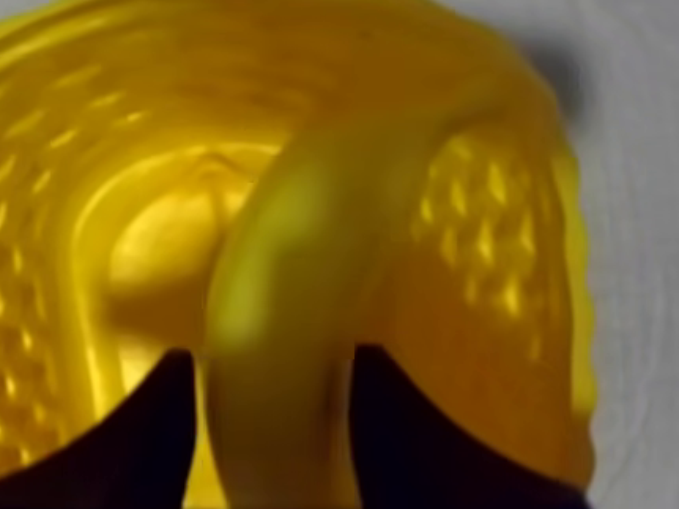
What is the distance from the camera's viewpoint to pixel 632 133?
230 millimetres

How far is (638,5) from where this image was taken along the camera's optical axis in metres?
0.230

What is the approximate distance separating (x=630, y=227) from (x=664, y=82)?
2.60 inches

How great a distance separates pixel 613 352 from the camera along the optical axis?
230 millimetres

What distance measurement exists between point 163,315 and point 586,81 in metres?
0.189

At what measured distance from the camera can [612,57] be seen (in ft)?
0.752

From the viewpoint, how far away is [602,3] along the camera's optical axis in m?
0.229

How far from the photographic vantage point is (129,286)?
0.210m

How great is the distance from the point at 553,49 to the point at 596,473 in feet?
0.575

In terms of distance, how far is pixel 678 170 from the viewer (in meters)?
0.231

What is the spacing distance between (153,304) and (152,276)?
1.0 cm

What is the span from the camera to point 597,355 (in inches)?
9.04

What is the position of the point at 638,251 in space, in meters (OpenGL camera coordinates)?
(0.123, 0.001, -0.230)

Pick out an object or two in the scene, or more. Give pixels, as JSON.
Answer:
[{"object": "banana", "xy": [285, 271]}]

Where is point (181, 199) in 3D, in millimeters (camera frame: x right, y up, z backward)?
(-55, 19, -209)
